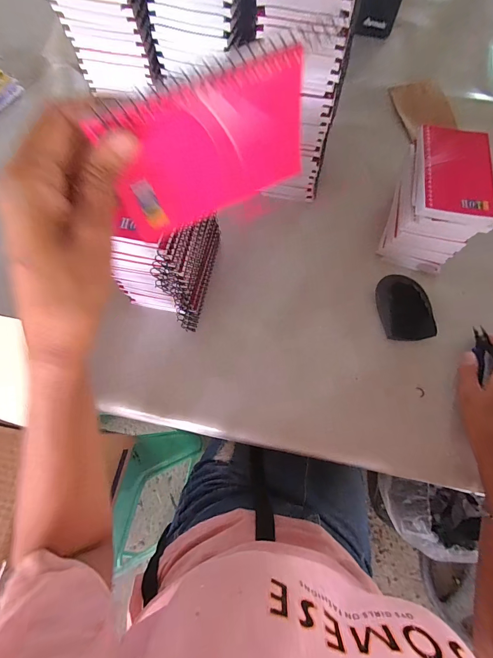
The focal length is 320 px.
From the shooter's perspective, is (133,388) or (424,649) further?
(133,388)

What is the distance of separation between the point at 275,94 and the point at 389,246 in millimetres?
304

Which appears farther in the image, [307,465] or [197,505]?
[307,465]

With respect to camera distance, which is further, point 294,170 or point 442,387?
point 442,387

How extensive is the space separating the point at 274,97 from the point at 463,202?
0.918 ft

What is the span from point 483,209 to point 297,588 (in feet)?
1.357

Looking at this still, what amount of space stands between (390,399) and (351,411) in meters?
0.050

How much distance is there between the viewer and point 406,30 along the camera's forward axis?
0.606 metres

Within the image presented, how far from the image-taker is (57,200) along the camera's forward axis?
0.550ft

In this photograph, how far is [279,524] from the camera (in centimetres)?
39.4

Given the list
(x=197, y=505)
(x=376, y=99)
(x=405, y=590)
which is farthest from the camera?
(x=405, y=590)

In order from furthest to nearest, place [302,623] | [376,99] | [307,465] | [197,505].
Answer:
1. [376,99]
2. [307,465]
3. [197,505]
4. [302,623]

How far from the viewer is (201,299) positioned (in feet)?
1.433

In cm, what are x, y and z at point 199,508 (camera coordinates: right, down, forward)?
(-6.8, 26.5, 47.7)

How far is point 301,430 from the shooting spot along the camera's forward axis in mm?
399

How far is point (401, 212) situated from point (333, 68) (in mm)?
185

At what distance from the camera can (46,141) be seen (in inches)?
6.20

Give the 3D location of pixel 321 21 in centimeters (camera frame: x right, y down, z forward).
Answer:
(7.1, -29.2, 30.7)

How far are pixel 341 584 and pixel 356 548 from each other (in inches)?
9.09

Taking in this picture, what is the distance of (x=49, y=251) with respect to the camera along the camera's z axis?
165 millimetres

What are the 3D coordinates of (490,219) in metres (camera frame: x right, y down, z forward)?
(0.275, -0.123, 0.365)

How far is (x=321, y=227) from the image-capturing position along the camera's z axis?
0.492 m

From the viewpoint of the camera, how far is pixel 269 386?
41.0cm
